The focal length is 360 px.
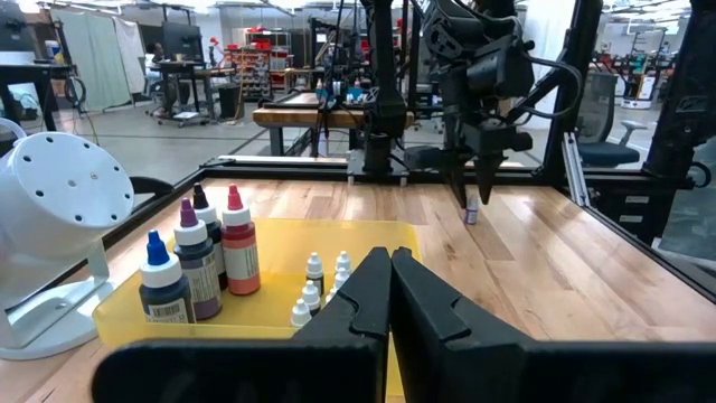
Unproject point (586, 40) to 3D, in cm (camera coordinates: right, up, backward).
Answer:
(41.5, 30.3, -65.9)

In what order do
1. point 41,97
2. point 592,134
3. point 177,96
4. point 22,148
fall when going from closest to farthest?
1. point 22,148
2. point 592,134
3. point 41,97
4. point 177,96

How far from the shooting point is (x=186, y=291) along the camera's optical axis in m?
0.284

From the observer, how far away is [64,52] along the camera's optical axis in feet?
11.389

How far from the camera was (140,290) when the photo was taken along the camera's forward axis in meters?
0.268

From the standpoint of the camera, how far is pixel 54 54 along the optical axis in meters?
3.462

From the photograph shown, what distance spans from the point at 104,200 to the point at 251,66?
4.573 metres

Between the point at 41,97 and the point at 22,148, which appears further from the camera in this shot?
the point at 41,97

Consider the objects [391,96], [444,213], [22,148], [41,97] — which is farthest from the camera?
[41,97]

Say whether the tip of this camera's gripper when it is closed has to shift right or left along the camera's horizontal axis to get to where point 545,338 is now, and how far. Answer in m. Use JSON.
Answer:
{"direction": "right", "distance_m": 0.162}

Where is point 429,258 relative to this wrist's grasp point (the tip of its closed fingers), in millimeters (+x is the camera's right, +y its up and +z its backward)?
(78, -49, -362)

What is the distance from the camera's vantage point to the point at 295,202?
25.81 inches

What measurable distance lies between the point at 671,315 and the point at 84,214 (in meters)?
0.560

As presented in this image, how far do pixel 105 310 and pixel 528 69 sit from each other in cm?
51.1

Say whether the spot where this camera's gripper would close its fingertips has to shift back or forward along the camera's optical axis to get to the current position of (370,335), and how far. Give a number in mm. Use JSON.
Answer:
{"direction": "back", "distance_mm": 51}

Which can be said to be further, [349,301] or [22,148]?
[22,148]

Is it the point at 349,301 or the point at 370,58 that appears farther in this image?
the point at 370,58

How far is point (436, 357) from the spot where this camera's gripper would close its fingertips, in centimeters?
4.8

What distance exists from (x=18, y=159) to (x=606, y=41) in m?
4.708

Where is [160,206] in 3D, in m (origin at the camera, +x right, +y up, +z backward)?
(-0.340, -0.002, -0.610)

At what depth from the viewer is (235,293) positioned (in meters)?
0.387

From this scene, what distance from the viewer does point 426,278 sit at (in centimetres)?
8.2

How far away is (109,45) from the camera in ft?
13.778

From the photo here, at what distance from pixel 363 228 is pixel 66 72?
430.2 centimetres

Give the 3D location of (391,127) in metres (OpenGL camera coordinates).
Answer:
(0.058, 0.153, -0.709)

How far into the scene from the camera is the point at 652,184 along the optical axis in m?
0.740

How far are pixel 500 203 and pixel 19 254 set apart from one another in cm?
64.6
